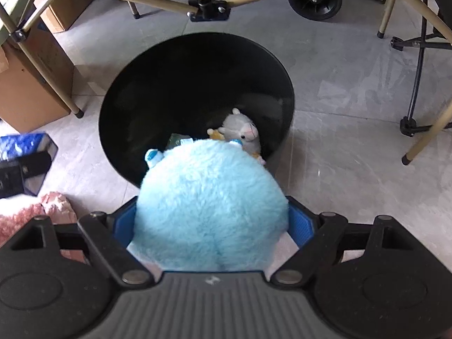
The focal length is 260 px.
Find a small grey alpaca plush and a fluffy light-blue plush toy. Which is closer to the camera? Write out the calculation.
Small grey alpaca plush: at (241, 132), depth ≈ 42.0 cm
Fluffy light-blue plush toy: at (211, 202), depth ≈ 10.8 cm
Depths: 10.8 < 42.0
Closer: fluffy light-blue plush toy
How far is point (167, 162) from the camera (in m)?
0.122
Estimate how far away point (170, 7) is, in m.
0.287
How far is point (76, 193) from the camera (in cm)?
54.3
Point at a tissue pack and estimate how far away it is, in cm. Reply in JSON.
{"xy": [24, 146], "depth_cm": 15.7}
